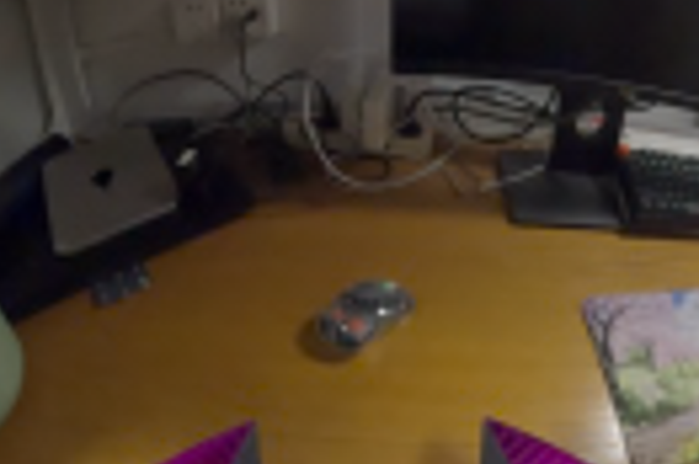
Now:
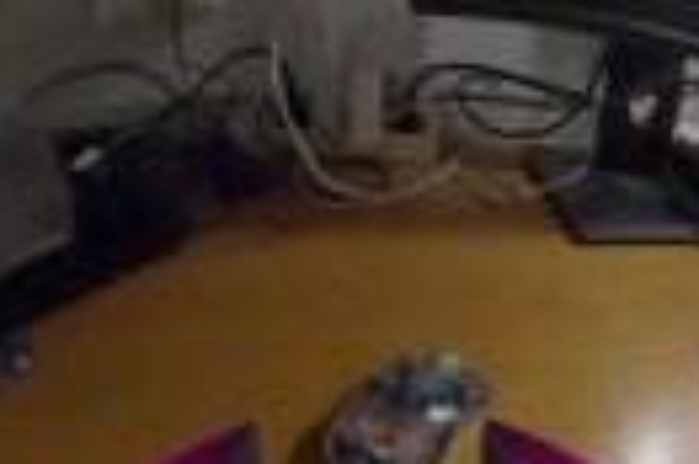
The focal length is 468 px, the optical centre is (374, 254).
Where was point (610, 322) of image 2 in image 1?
[514, 278]
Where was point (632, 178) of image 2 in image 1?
[580, 176]
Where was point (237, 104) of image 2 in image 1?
[288, 110]
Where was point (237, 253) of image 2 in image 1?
[283, 219]
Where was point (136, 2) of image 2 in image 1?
[209, 30]
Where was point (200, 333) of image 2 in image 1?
[257, 266]
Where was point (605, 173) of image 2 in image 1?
[557, 172]
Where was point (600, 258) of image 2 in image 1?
[526, 236]
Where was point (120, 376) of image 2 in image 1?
[208, 289]
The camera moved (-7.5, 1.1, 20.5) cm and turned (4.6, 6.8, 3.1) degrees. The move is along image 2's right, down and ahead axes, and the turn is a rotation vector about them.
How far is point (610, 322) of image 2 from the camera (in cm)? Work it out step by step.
Match in image 1: (514, 278)
Lens distortion: too large to triangulate
Depth ≈ 30.7 cm
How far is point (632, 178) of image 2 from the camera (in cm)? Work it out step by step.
Match in image 1: (580, 176)
Lens distortion: too large to triangulate
Depth ≈ 47.5 cm
